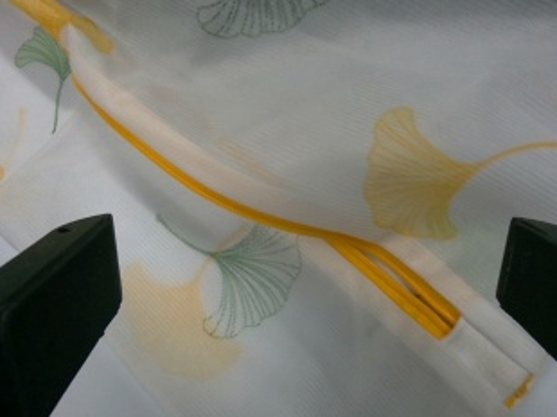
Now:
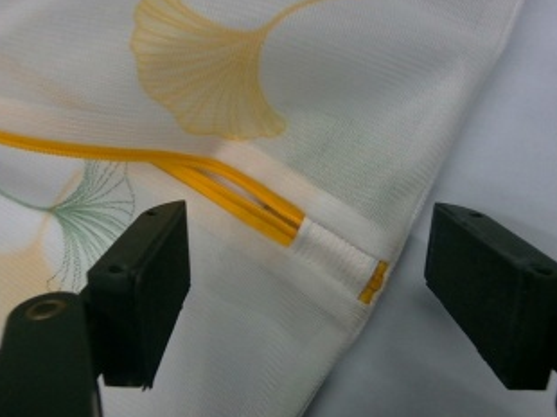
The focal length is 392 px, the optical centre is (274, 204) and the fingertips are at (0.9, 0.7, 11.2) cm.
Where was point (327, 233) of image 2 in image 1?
[481, 337]
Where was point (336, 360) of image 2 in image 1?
out of view
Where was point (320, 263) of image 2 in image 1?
[471, 362]
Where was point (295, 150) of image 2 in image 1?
[460, 255]
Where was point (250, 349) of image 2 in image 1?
out of view
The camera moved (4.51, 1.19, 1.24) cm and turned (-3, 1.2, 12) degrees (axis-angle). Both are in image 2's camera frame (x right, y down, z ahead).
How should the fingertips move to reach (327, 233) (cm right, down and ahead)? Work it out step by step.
Match in image 1: (481, 337)
Lens distortion: small
Without the rotation = (481, 337) rotated by (3, -1.2, -12) degrees = (488, 270)
Disparity in x = 488 − 327 = 161 px
Pixels from centre = 488 − 274 = 214 px
Depth = (focal length × move right − pixels from centre × move ahead) ÷ disparity = (392 × 4.51 − 214 × 1.24) ÷ 161 = (1767.92 − 265.36) ÷ 161 = 1502.56 ÷ 161 = 9.3 cm
Right of the camera = (x − centre x) × depth ÷ focal length = (327 − 274) × 9.3 ÷ 392 = 1.3 cm
Down from the camera = (y − centre y) × depth ÷ focal length = (233 − 204) × 9.3 ÷ 392 = 0.7 cm
From the fingertips = (right, down, depth) − fingertips = (1.3, 0.7, 9.3) − (0.9, 0.7, 11.2) = (0.4, 0.0, -1.9) cm
Between the fingers? yes
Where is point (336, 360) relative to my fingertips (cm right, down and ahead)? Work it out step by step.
Match in image 1: out of view, so can't triangulate
Estimated depth ≈ 9.9 cm
Right of the camera = (x − centre x) × depth ÷ focal length = (336 − 274) × 9.9 ÷ 392 = 1.6 cm
Down from the camera = (y − centre y) × depth ÷ focal length = (360 − 204) × 9.9 ÷ 392 = 3.9 cm
From the fingertips = (right, down, depth) − fingertips = (1.6, 3.9, 9.9) − (0.9, 0.7, 11.2) = (0.7, 3.2, -1.3) cm
Between the fingers? no
